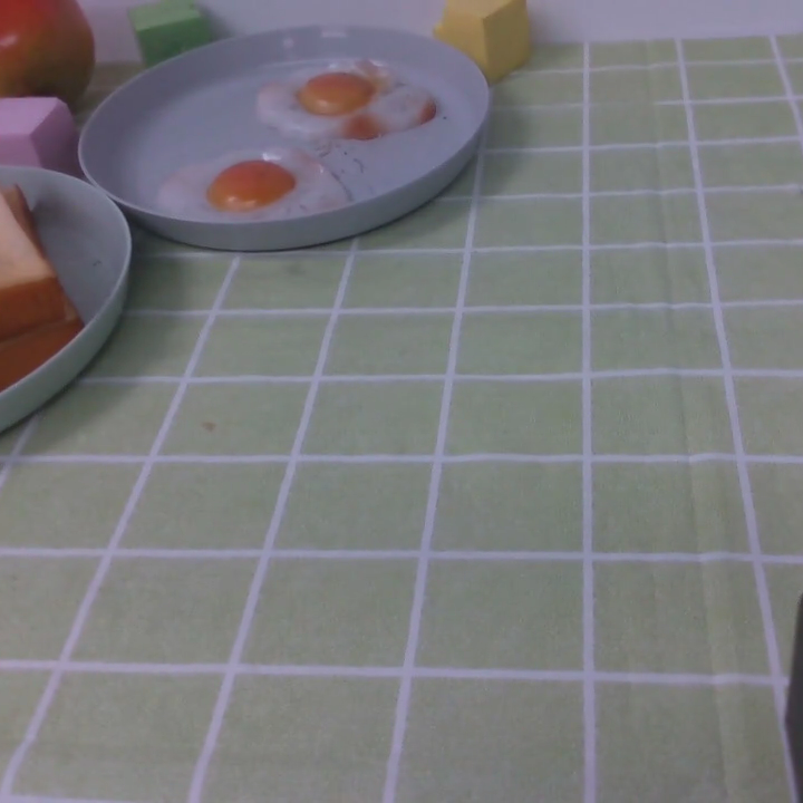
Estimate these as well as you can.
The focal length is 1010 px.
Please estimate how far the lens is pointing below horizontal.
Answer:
42°
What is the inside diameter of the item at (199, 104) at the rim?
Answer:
17 centimetres
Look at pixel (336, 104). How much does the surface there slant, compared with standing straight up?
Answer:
83°
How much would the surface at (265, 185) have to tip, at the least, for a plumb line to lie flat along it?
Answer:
83°
